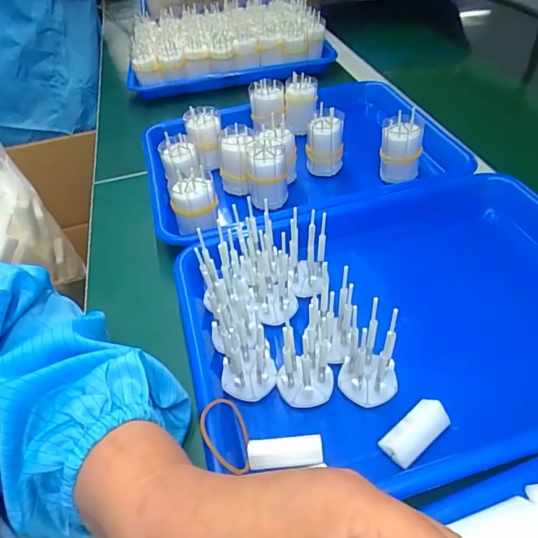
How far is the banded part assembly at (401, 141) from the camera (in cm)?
45.7
